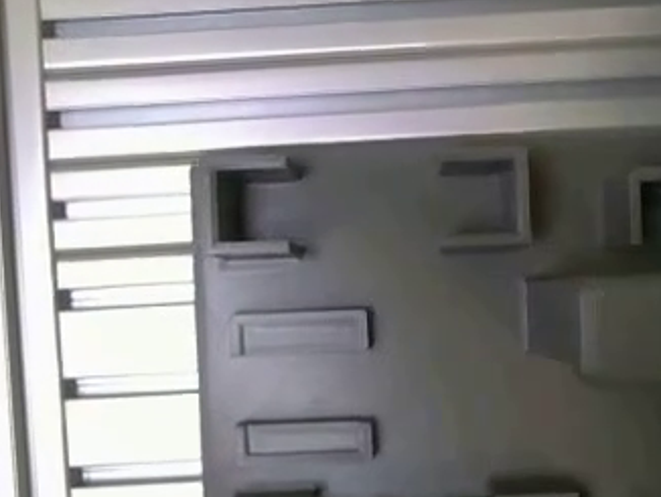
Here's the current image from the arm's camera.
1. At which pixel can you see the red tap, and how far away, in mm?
No red tap in this image
2. what depth is the spot at pixel (481, 473) at
(Unit: mm)
Around 335 mm
3. Give the pixel coordinates of a grey plastic tray.
(434, 360)
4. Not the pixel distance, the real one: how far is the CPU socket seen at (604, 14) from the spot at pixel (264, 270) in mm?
Not in the image
5. camera to the spot at pixel (475, 493) distance pls
(Unit: mm)
Around 335 mm
